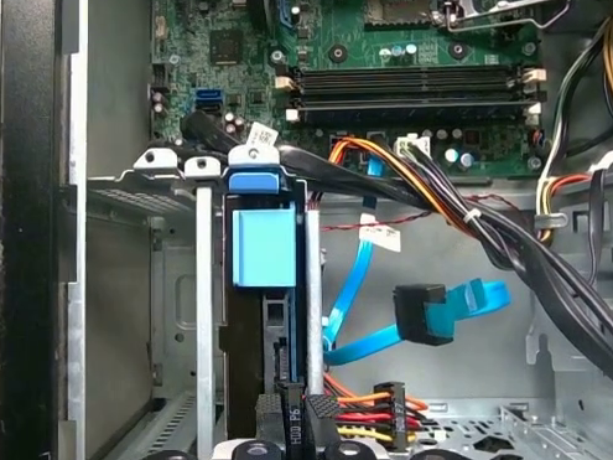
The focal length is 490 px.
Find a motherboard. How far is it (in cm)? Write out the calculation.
Location: (317, 32)
Edge pixels: (152, 45), (541, 52)
Span in the image = √((541 - 152)² + (52 - 45)²) = 389 px
Actual span ≈ 24.5 cm
Distance = focal length · actual span / span in the image = 490 · 24.5 / 389 = 30.9 cm
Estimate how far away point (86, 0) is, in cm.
16.6
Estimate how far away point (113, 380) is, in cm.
23.9
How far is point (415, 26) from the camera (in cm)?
30.7
